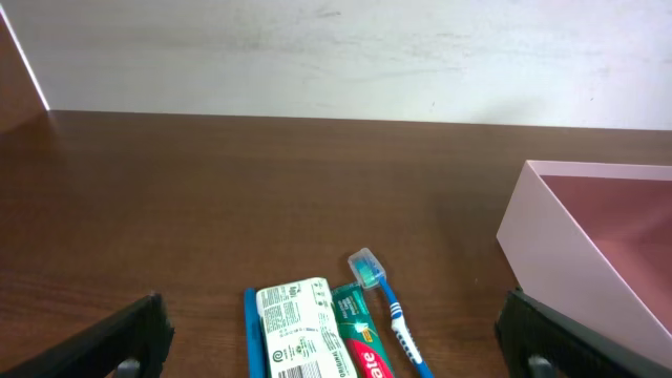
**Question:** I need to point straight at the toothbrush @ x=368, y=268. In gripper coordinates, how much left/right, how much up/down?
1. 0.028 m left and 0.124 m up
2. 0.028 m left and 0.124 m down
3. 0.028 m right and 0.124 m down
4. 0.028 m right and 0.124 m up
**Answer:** 3.

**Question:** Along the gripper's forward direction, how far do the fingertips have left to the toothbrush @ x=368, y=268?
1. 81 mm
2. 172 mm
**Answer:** 2.

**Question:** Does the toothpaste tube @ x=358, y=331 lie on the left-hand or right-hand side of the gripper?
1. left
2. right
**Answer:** 2.

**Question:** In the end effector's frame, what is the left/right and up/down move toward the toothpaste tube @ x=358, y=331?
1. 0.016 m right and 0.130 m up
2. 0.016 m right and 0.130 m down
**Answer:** 2.

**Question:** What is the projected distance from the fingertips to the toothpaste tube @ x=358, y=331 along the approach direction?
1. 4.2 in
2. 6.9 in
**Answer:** 1.

